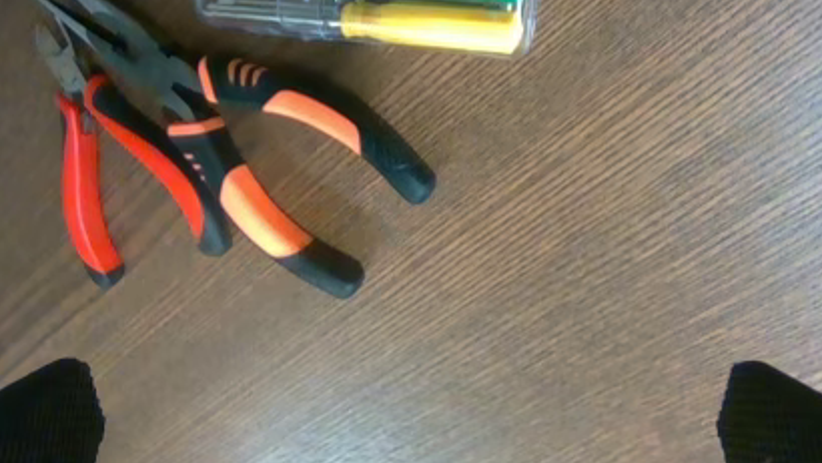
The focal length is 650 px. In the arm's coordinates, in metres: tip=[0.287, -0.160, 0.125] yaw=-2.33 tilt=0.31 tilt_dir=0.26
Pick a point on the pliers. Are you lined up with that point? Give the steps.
Pliers: pixel (205, 85)
Where the gripper would land: (514, 157)
Error right in the image ≈ -0.108 m
Error up in the image ≈ 0.022 m
Image right, in the arm's axes = (cos(yaw), sin(yaw)) = (cos(-2.33), sin(-2.33)) = (-0.688, -0.725)
Image up, in the arm's axes = (-sin(yaw), cos(yaw)) = (0.725, -0.688)
Move = error right × image right + error up × image up = -0.108 × (-0.688, -0.725) + 0.022 × (0.725, -0.688) = (0.090, 0.063) m
Target = tip + move = (0.287, -0.160) + (0.090, 0.063) = (0.377, -0.097) m
Length of the move = √(0.090² + 0.063²) = 0.110 m
Lined up (within 0.02 m)? 0.110 ≥ 0.02, so no
